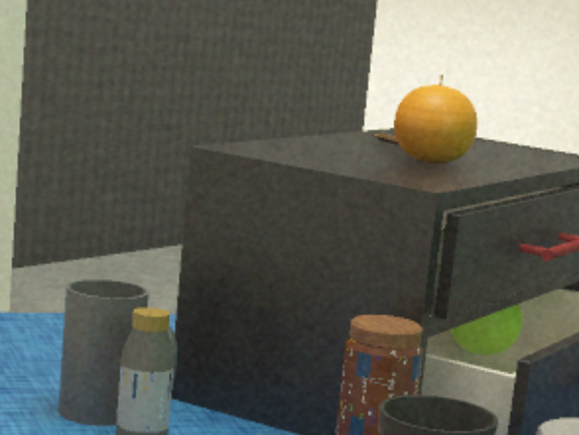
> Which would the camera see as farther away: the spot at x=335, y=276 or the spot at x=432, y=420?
spot at x=335, y=276
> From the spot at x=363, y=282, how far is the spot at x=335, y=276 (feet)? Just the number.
0.1
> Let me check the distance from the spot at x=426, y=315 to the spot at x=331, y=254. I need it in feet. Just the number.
0.3
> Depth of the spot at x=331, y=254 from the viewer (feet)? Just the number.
4.2
